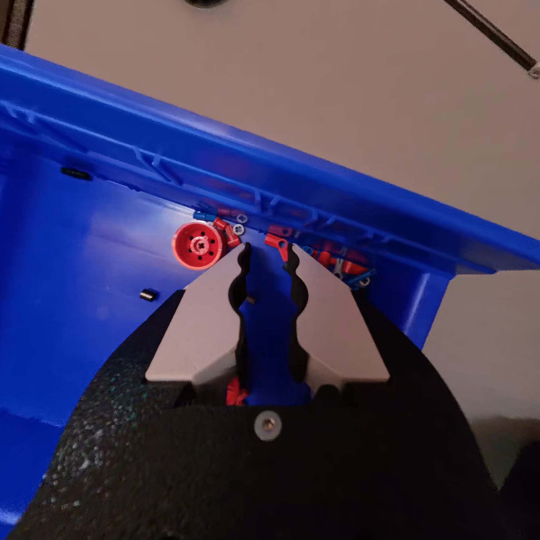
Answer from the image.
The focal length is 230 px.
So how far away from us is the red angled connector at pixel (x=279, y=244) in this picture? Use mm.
158mm
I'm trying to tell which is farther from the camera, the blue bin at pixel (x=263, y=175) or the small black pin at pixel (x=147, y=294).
the small black pin
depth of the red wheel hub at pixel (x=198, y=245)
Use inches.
5.9in
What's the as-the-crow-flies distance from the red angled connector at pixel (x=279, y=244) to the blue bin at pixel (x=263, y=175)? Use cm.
8.8cm
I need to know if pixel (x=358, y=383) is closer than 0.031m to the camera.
no
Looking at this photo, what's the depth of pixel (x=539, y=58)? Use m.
0.150m
